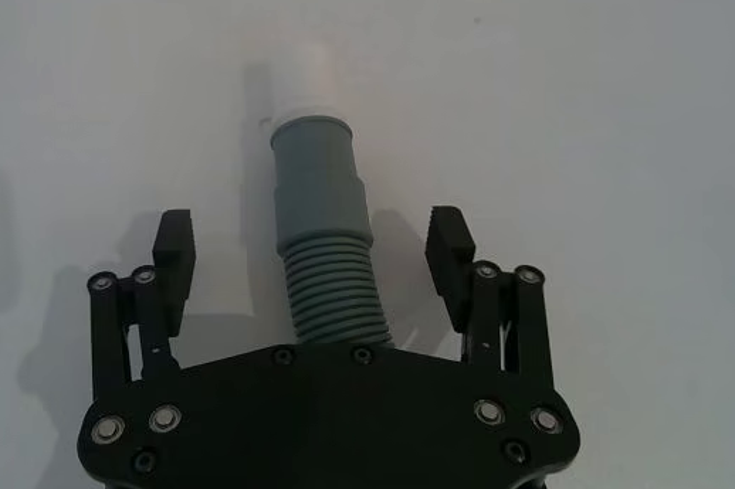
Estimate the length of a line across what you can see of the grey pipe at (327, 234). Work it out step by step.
Real span ≈ 2.6 cm
Edge pixels: (277, 244), (369, 227)
Span in pixels = √((369 - 277)² + (244 - 227)²) = 94 px
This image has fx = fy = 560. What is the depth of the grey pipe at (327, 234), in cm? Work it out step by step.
Distance = focal length · real span / span in pixels = 560 · 2.6 / 94 = 15.5 cm
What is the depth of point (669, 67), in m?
0.215
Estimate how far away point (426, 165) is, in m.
0.189
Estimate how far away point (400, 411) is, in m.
0.108
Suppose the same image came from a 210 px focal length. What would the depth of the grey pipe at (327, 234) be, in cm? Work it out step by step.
Distance = focal length · real span / span in pixels = 210 · 2.6 / 94 = 5.8 cm
